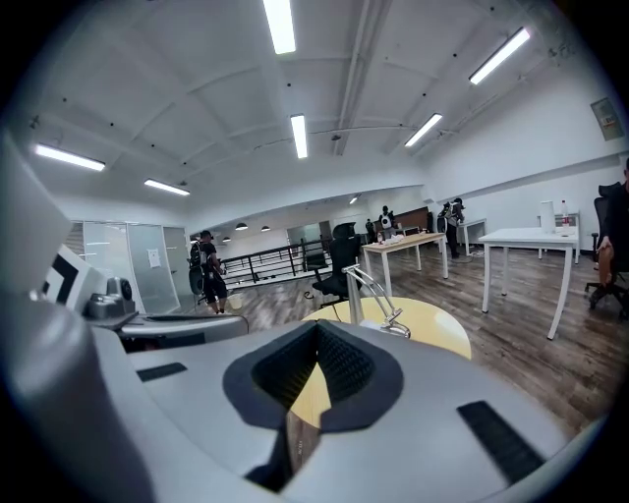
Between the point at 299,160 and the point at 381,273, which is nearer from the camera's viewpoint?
the point at 381,273

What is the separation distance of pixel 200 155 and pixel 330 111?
131.66 inches

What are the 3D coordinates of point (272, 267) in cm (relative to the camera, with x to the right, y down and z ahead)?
(-148.5, 67.6, 490.6)

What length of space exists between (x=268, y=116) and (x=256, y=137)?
0.703 m

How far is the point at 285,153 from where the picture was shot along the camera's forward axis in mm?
3808

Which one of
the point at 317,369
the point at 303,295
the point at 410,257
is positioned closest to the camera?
the point at 317,369

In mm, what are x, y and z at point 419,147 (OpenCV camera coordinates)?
(3064, -2988, 3400)

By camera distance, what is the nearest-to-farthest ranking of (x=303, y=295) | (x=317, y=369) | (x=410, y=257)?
(x=317, y=369) → (x=303, y=295) → (x=410, y=257)

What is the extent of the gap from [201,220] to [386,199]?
6885 millimetres

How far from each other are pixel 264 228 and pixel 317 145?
3196 mm

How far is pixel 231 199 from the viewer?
4131mm

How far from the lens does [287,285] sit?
3.787 m

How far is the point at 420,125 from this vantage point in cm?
258.2

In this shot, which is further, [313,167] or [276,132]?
[313,167]

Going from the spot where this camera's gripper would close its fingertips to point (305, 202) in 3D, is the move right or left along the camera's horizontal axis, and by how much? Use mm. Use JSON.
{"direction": "left", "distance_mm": 319}

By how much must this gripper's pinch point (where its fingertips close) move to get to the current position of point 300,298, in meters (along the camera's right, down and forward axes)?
(-0.302, 0.912, 2.641)

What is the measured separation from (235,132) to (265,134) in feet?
2.309

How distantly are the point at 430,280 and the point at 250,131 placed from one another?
4.699 m

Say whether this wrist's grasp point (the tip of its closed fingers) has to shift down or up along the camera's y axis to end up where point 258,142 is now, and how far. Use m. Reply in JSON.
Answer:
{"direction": "up", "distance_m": 2.690}

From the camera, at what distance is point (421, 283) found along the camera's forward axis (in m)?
2.105

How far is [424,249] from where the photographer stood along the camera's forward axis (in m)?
4.185

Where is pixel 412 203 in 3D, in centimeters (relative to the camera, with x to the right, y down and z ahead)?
(367.8, -169.2, 500.1)

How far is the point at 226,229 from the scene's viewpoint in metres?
5.141

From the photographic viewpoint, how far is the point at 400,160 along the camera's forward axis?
3975 mm

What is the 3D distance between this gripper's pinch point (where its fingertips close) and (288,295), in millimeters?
3147

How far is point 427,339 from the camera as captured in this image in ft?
1.083

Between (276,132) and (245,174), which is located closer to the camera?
(276,132)
